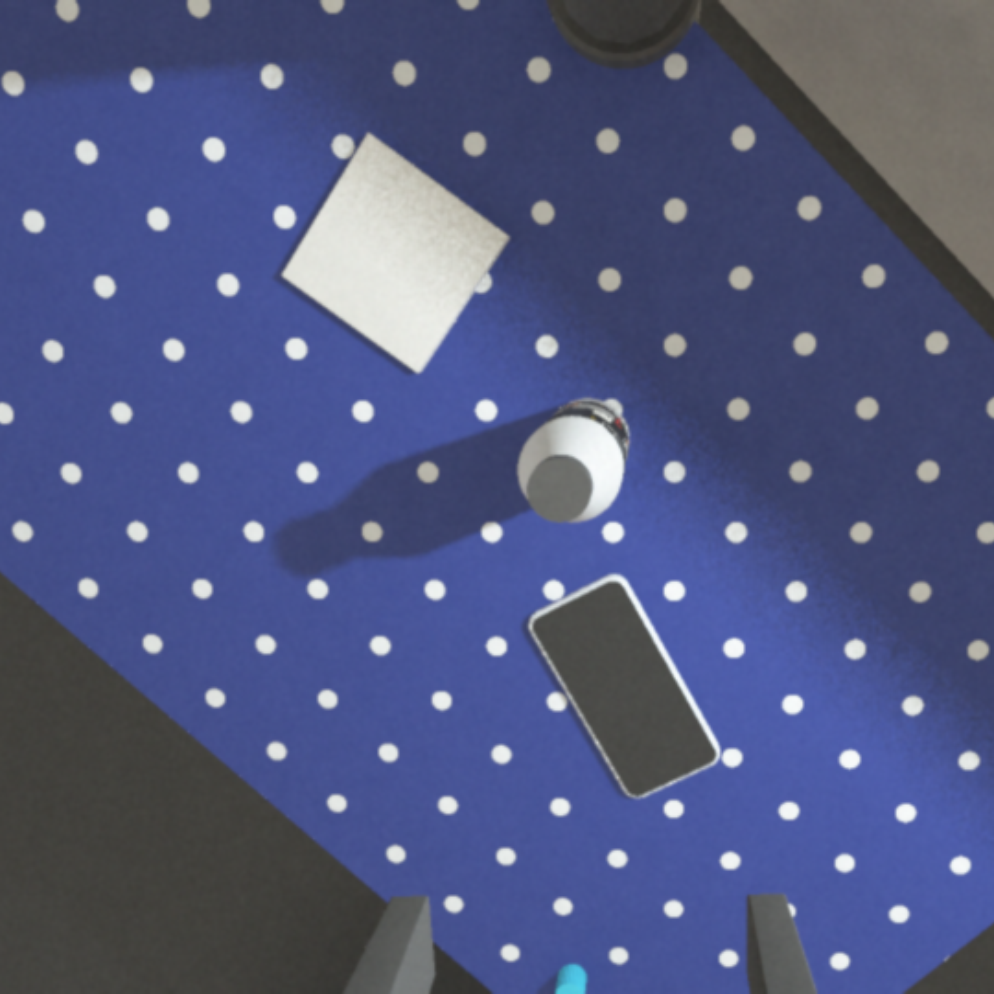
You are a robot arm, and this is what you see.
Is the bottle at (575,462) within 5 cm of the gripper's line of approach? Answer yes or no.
yes
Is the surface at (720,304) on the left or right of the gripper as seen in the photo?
right
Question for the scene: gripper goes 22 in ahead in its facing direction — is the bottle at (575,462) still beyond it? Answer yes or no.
no
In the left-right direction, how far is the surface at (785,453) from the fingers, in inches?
right 3.8 in
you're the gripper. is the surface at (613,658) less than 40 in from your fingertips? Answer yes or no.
yes
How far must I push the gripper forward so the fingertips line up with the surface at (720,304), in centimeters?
approximately 43.3 cm
